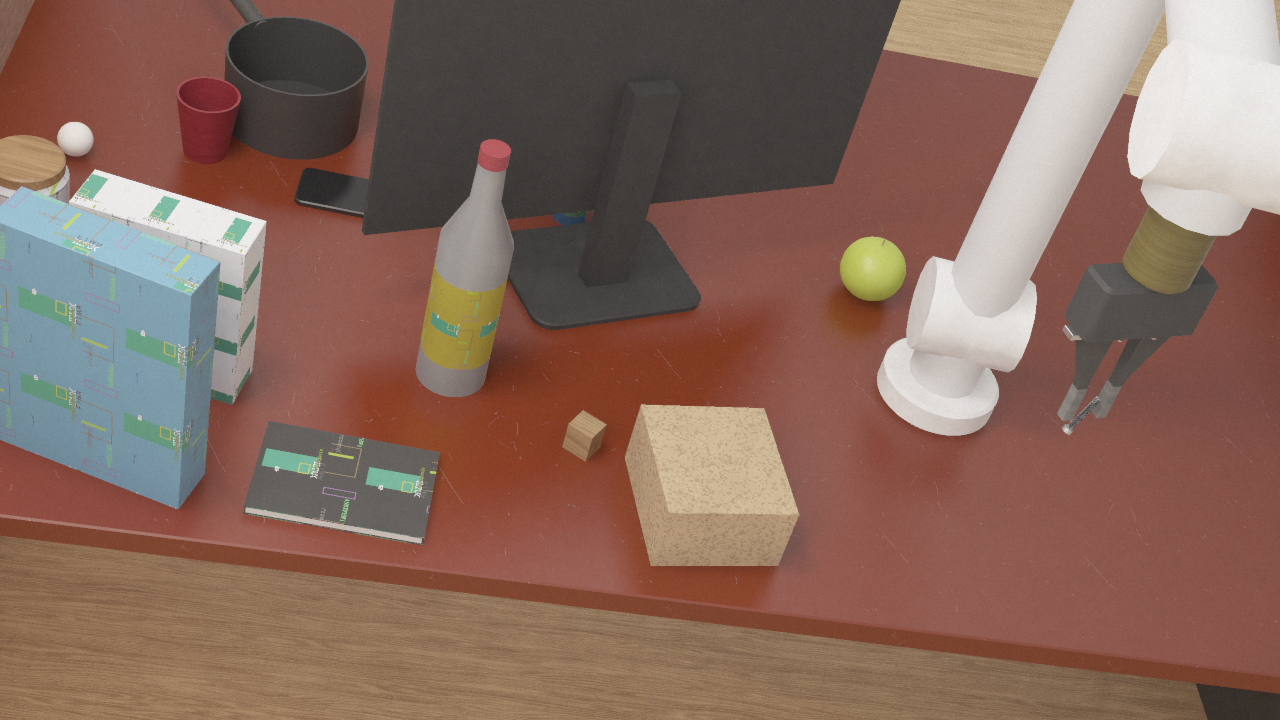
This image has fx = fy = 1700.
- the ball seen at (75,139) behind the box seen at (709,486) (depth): 0.8 feet.
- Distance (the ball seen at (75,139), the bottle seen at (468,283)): 1.8 feet.
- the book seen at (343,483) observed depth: 5.5 feet.
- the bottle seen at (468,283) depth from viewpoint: 5.6 feet.
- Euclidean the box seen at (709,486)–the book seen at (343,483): 1.2 feet.
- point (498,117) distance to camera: 5.8 feet.
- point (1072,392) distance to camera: 4.7 feet.
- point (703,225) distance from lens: 7.0 feet.
